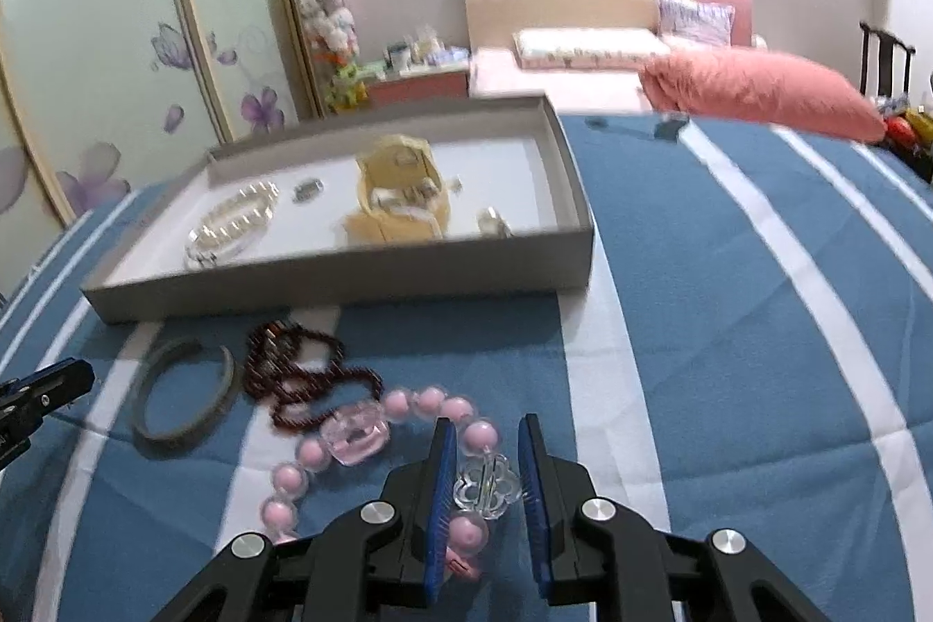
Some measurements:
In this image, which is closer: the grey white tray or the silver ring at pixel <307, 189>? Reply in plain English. That's the grey white tray.
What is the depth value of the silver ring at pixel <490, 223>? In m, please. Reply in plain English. The camera is 0.220 meters from the silver ring at pixel <490, 223>.
